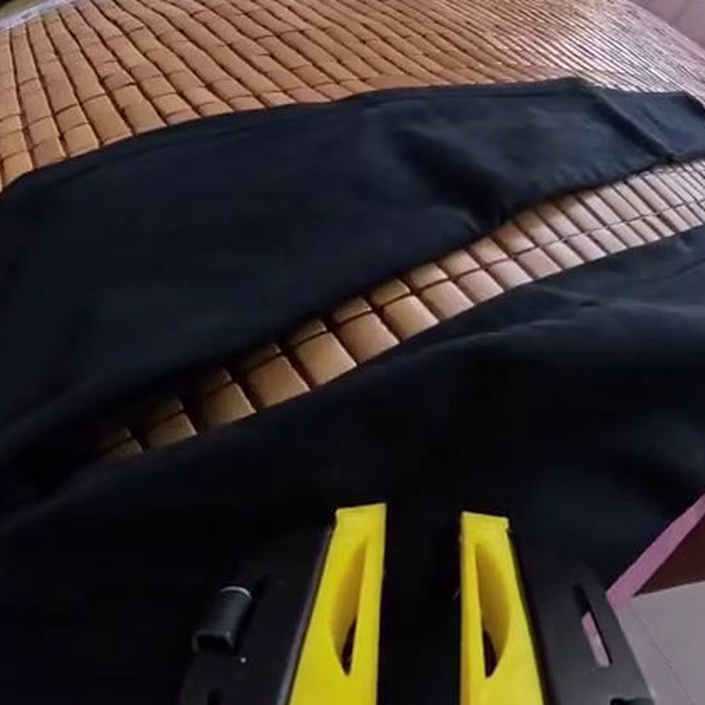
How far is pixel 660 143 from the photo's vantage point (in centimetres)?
51.4

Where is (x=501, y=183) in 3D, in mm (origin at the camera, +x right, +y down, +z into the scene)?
(114, -144, 377)

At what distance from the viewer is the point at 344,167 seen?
13.77 inches

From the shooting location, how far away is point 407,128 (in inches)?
15.60

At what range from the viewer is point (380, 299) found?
0.30m

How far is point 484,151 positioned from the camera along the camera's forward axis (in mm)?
400

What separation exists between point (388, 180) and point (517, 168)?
126mm

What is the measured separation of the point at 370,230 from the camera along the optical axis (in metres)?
0.32

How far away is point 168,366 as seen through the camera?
0.24m

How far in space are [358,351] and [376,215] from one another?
0.359 ft

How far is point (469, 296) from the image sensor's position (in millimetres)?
314

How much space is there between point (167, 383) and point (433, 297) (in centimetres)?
16.9

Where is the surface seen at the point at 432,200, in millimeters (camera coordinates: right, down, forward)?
(56, -116, 355)

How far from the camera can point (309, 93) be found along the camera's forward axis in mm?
466

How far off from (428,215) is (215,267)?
0.504 ft

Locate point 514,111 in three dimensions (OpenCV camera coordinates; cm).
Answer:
(15.3, -26.0, 46.0)
